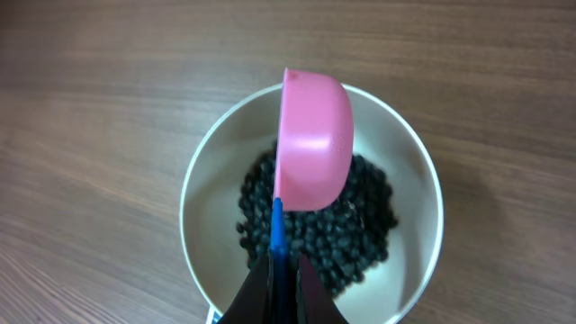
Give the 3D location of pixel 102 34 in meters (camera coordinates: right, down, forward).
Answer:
(-0.281, -0.195, 0.444)

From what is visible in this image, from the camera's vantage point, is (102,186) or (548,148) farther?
(102,186)

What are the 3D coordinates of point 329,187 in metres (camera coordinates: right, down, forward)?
(0.020, 0.012, 0.130)

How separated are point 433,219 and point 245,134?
146 millimetres

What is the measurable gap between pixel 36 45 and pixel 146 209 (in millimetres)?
393

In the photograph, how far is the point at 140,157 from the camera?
1.195 ft

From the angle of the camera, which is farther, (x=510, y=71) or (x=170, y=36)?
(x=170, y=36)

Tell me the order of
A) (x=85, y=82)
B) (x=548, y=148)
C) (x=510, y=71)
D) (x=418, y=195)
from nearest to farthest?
(x=418, y=195) < (x=548, y=148) < (x=510, y=71) < (x=85, y=82)

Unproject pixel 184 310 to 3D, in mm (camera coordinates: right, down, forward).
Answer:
(-104, 154, 300)

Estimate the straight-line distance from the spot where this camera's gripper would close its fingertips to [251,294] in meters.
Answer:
0.030

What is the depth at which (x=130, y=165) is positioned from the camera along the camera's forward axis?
1.205 feet

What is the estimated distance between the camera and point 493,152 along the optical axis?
24.5cm

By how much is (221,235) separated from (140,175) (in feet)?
0.604

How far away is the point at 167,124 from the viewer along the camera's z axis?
0.363m

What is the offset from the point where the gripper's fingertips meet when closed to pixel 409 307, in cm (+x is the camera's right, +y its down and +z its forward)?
(6.5, 4.1, 5.5)

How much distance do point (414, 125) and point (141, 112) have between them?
1.079 feet

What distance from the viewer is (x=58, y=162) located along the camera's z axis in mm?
411

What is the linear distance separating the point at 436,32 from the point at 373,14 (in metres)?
0.067

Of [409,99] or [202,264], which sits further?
[409,99]

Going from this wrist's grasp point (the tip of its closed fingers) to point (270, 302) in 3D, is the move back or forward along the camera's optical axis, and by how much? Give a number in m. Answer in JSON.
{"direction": "back", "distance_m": 0.024}

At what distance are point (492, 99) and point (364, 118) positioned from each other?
0.141 meters

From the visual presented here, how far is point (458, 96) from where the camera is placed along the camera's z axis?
0.263m

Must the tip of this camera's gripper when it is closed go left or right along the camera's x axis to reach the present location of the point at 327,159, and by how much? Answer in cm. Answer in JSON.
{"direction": "right", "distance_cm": 1.8}

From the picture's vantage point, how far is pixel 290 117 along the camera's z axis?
0.126m

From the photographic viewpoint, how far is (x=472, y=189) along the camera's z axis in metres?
0.244

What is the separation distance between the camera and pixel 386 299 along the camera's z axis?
6.86 inches

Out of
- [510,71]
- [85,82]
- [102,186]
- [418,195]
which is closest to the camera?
[418,195]
